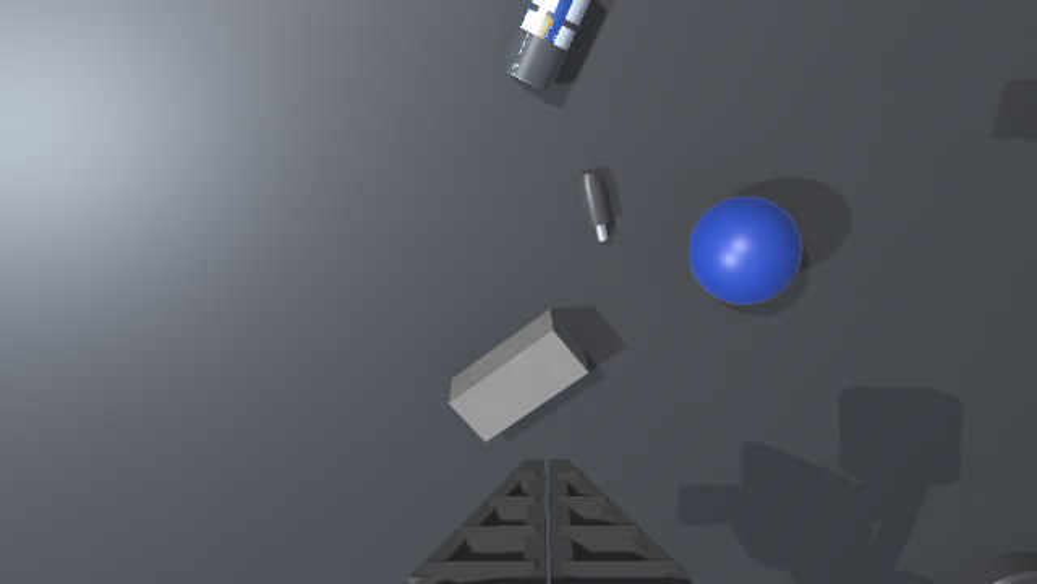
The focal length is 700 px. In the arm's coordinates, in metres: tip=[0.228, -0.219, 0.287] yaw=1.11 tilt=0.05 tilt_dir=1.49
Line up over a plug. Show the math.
Plug: pixel (595, 201)
Spot straight below the gripper: (518, 189)
Offset right in the image ≈ 0.040 m
Offset up in the image ≈ -0.005 m
Image right, in the arm's axes = (cos(yaw), sin(yaw)) = (cos(1.11), sin(1.11)) = (0.445, 0.896)
Image up, in the arm's axes = (-sin(yaw), cos(yaw)) = (-0.896, 0.445)
Move = offset right · image right + offset up · image up = 0.040 · (0.445, 0.896) + (-0.005) · (-0.896, 0.445) = (0.022, 0.034) m
New position = tip + move = (0.228, -0.219) + (0.022, 0.034) = (0.250, -0.185) m
Length of the move = √(0.022² + 0.034²) = 0.040 m
Lined up before moving (within 0.02 m)? 0.040 ≥ 0.02, so no
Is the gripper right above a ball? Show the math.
Ball: pixel (744, 250)
Spot straight below the gripper: (518, 189)
Offset right in the image ≈ 0.107 m
Offset up in the image ≈ -0.020 m
Image right, in the arm's axes = (cos(yaw), sin(yaw)) = (cos(1.11), sin(1.11)) = (0.445, 0.896)
Image up, in the arm's axes = (-sin(yaw), cos(yaw)) = (-0.896, 0.445)
Move = offset right · image right + offset up · image up = 0.107 · (0.445, 0.896) + (-0.020) · (-0.896, 0.445) = (0.066, 0.087) m
New position = tip + move = (0.228, -0.219) + (0.066, 0.087) = (0.294, -0.132) m
Length of the move = √(0.066² + 0.087²) = 0.109 m
Lined up (within 0.02 m)? 0.109 ≥ 0.02, so no
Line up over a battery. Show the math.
Battery: pixel (543, 41)
Spot straight below the gripper: (518, 189)
Offset right in the image ≈ 0.013 m
Offset up in the image ≈ 0.077 m
Image right, in the arm's axes = (cos(yaw), sin(yaw)) = (cos(1.11), sin(1.11)) = (0.445, 0.896)
Image up, in the arm's axes = (-sin(yaw), cos(yaw)) = (-0.896, 0.445)
Move = offset right · image right + offset up · image up = 0.013 · (0.445, 0.896) + 0.077 · (-0.896, 0.445) = (-0.063, 0.046) m
New position = tip + move = (0.228, -0.219) + (-0.063, 0.046) = (0.165, -0.173) m
Length of the move = √((-0.063)² + 0.046²) = 0.078 m
Lined up before moving (within 0.02 m)? 0.078 ≥ 0.02, so no
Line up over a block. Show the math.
Block: pixel (517, 377)
Spot straight below the gripper: (518, 189)
Offset right in the image ≈ -0.003 m
Offset up in the image ≈ -0.099 m
Image right, in the arm's axes = (cos(yaw), sin(yaw)) = (cos(1.11), sin(1.11)) = (0.445, 0.896)
Image up, in the arm's axes = (-sin(yaw), cos(yaw)) = (-0.896, 0.445)
Move = offset right · image right + offset up · image up = -0.003 · (0.445, 0.896) + (-0.099) · (-0.896, 0.445) = (0.087, -0.047) m
New position = tip + move = (0.228, -0.219) + (0.087, -0.047) = (0.315, -0.266) m
Length of the move = √(0.087² + (-0.047)²) = 0.099 m
Lined up before moving (within 0.02 m)? 0.099 ≥ 0.02, so no
